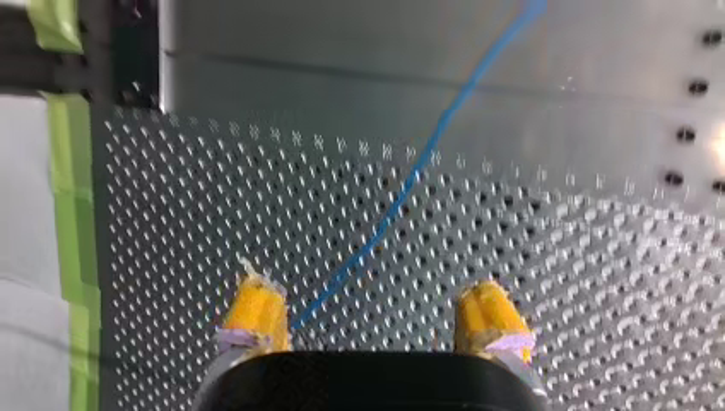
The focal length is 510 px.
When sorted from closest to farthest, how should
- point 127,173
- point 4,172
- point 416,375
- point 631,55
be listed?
point 416,375
point 631,55
point 127,173
point 4,172

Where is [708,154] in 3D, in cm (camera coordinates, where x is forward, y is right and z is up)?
(35.0, 23.3, 4.4)

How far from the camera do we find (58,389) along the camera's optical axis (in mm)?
602

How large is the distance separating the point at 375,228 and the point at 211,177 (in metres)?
0.16

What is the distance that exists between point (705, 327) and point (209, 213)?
0.41m

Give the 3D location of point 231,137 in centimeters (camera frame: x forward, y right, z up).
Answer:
(45.2, -11.7, 7.2)

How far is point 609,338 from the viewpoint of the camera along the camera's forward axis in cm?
40.2

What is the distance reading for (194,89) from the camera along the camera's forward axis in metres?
0.45

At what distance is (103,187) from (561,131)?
0.42 m

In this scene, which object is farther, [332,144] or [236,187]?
[236,187]

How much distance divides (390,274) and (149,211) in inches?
9.57

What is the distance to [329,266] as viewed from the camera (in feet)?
1.50

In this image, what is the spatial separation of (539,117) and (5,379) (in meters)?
0.68

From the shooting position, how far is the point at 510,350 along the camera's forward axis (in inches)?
4.82

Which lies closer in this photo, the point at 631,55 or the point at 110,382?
the point at 631,55

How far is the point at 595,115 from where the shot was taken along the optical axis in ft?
1.19

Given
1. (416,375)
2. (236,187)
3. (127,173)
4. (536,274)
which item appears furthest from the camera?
(127,173)

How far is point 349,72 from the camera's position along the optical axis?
16.03 inches

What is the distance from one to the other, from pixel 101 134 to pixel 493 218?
0.37 metres

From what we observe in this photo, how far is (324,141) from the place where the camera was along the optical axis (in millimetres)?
428

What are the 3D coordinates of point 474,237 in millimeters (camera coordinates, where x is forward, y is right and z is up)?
(411, 88, -14)

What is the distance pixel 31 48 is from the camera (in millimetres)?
497

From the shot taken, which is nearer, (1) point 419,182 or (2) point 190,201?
(1) point 419,182
